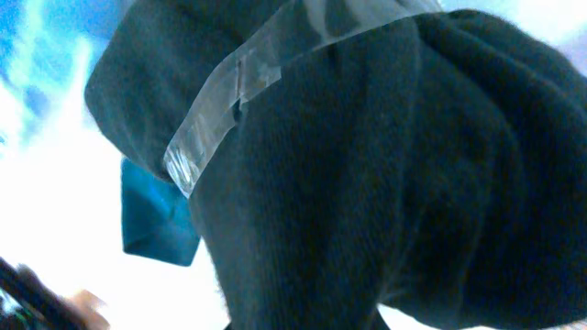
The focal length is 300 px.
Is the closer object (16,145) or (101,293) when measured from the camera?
(101,293)

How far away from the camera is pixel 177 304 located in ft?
1.194

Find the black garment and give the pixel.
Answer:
(367, 182)

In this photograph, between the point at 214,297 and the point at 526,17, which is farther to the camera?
the point at 214,297

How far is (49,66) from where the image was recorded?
0.406 meters

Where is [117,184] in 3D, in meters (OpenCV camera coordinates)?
(-0.224, 0.027, 0.384)

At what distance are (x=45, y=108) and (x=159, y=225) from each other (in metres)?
0.286

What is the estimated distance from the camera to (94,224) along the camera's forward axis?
1.314 feet

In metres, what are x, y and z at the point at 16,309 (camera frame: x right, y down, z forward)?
(-0.392, 0.208, 0.422)

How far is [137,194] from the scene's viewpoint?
0.294m

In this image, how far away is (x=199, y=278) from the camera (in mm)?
352

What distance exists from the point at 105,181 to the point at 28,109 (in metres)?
0.172

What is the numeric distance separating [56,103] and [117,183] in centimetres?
15.2

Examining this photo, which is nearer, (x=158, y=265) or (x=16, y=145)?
(x=158, y=265)

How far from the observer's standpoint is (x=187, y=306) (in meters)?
0.359

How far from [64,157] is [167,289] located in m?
0.236

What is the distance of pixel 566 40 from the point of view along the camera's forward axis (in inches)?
9.11

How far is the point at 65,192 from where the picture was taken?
1.359 feet
